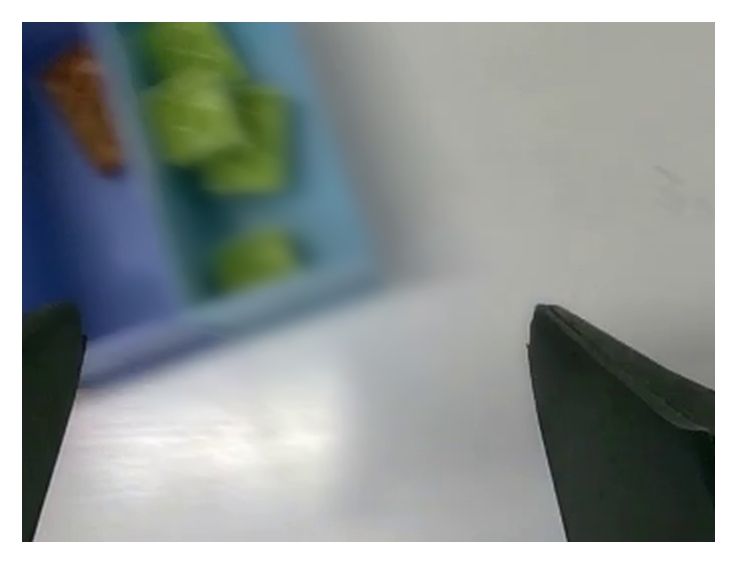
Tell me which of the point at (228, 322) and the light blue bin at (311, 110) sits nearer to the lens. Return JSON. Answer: {"value": "point at (228, 322)"}
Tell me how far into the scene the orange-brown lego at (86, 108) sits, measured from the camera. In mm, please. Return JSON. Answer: {"value_mm": 360}
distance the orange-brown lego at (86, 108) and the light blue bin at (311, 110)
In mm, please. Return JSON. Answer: {"value_mm": 107}
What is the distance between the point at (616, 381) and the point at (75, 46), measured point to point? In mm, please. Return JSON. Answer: {"value_mm": 326}
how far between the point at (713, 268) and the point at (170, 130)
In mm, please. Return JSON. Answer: {"value_mm": 240}
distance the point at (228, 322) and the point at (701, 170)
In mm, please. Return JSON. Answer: {"value_mm": 215}
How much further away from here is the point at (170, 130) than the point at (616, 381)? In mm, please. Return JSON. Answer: {"value_mm": 222}
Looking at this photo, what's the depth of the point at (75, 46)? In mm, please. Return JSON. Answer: {"value_mm": 355}
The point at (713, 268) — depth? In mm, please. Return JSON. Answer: {"value_mm": 339}
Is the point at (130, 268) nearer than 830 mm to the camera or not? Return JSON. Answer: {"value": true}
